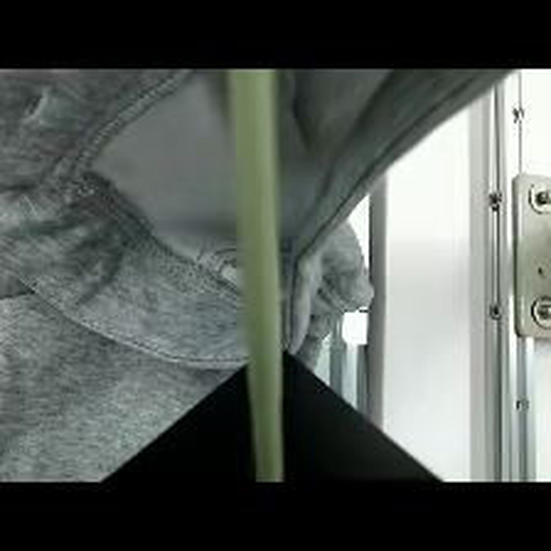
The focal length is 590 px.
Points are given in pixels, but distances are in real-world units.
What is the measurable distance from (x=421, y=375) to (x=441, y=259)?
68mm

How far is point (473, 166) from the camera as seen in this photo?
1.177 feet

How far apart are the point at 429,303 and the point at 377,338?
4.0 cm

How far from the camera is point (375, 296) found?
325mm

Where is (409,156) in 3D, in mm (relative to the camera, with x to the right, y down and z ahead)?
(88, -74, 341)

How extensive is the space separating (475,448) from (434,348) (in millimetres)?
65

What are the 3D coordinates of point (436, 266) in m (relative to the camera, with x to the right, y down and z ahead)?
(0.104, -0.011, 0.343)

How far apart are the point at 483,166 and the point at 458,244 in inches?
2.11

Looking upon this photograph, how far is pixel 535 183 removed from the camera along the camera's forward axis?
0.36 meters

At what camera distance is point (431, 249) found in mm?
343

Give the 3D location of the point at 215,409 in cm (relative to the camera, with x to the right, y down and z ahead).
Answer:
(-0.6, 1.8, 8.5)

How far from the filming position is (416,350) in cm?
33.4

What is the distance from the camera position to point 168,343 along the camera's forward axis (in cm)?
24.4

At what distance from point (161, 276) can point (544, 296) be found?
0.24m

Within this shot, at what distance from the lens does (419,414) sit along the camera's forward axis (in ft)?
1.09

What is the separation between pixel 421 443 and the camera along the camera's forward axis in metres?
0.33

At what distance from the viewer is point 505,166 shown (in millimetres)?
363

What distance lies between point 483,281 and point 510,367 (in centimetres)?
5.3
